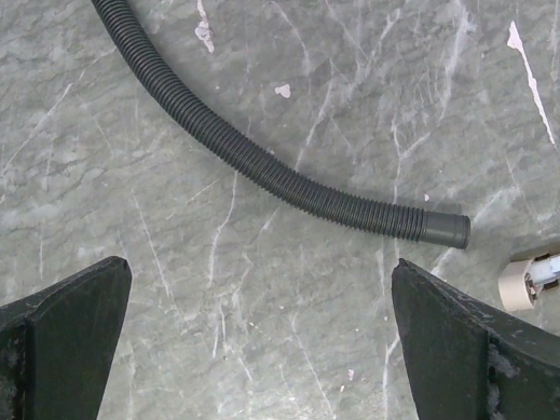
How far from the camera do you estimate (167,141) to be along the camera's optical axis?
1.215 ft

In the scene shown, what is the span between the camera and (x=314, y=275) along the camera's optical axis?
35.7 cm

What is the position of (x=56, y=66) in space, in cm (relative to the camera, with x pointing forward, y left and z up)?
(38.0, 18.4, 11.8)

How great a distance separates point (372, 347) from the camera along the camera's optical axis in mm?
351

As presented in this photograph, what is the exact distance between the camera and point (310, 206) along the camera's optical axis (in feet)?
1.115

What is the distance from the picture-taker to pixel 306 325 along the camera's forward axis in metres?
0.356

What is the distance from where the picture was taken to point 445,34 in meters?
0.355

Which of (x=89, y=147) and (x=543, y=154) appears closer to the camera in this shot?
(x=543, y=154)

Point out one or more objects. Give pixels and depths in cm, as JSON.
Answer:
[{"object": "stapler", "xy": [552, 271], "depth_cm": 32.3}, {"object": "hose", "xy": [253, 160], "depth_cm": 34.1}]

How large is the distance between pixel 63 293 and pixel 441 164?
30.4cm

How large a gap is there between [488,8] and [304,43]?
0.464 ft

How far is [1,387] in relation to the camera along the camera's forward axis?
81 mm

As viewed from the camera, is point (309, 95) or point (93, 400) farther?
point (309, 95)

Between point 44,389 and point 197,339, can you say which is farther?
point 197,339

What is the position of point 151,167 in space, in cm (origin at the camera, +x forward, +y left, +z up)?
(37.1, 10.2, 3.3)

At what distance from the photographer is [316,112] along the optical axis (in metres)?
0.361

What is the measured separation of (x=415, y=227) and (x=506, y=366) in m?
0.260

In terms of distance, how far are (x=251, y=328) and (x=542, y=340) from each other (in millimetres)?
293
